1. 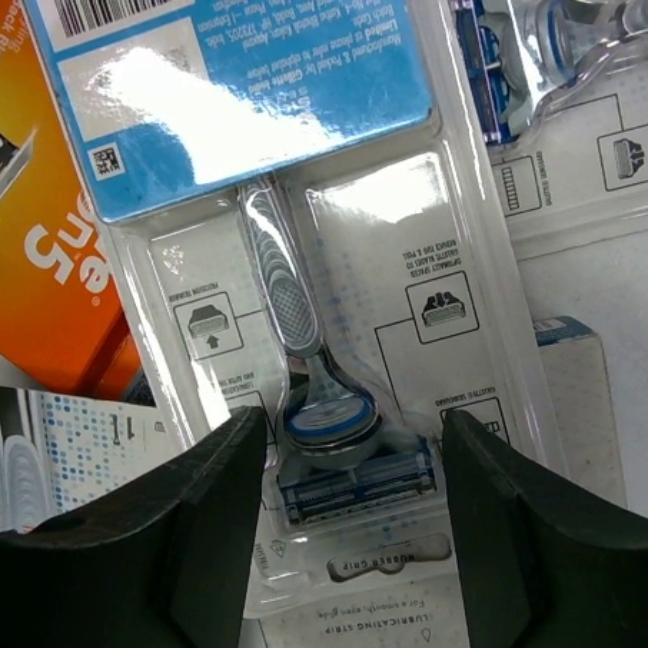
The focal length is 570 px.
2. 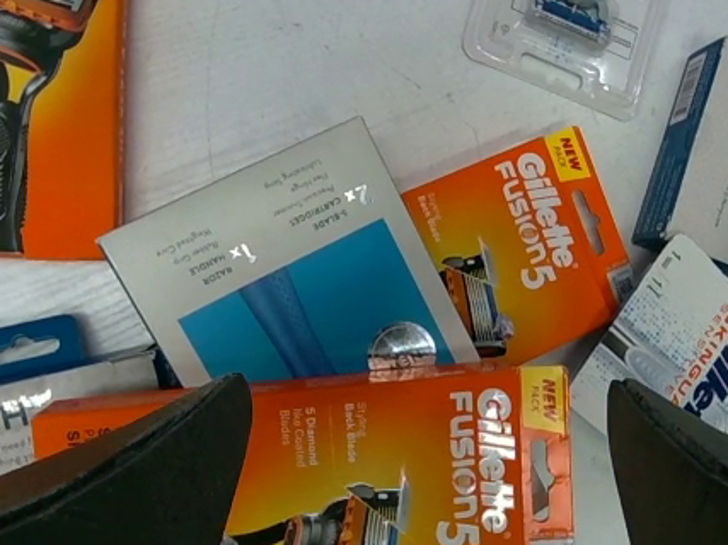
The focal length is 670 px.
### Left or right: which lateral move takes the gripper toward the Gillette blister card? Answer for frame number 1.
Left

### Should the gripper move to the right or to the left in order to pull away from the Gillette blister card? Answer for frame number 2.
Left

